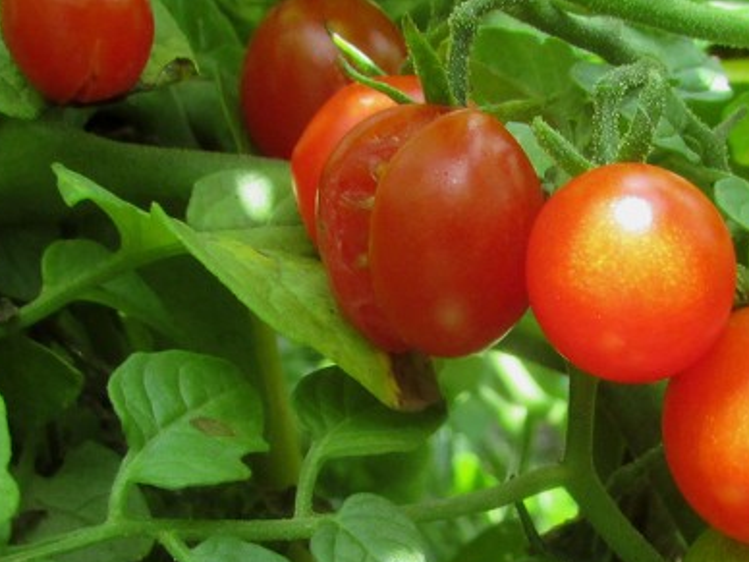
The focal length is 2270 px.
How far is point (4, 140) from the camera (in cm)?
30.3
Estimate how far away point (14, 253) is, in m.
0.311
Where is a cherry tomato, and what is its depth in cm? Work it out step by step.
Position in the image: (429, 228)
Opposite edges: (423, 105), (435, 354)
Apparent span = √((435 - 423)² + (354 - 105)²) = 249 px
True span ≈ 2.9 cm
Distance from the camera = focal length × true span / apparent span = 2270 × 2.9 / 249 = 26.4 cm
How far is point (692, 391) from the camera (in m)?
0.263
